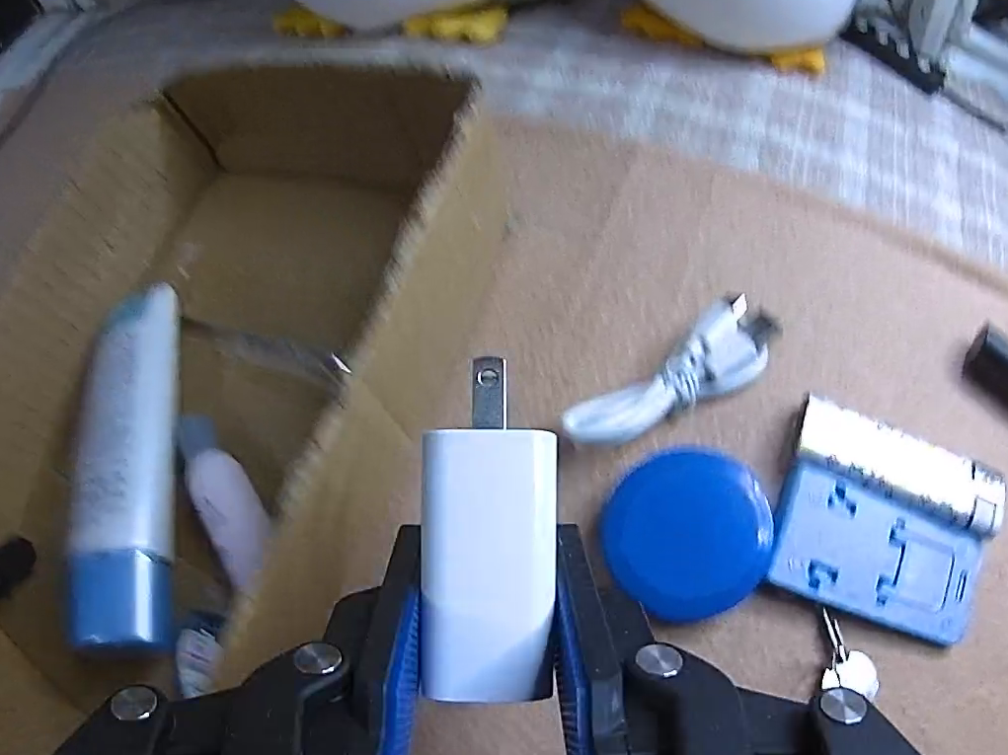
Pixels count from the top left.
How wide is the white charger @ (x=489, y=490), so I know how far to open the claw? around 21 millimetres
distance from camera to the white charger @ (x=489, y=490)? around 96 millimetres
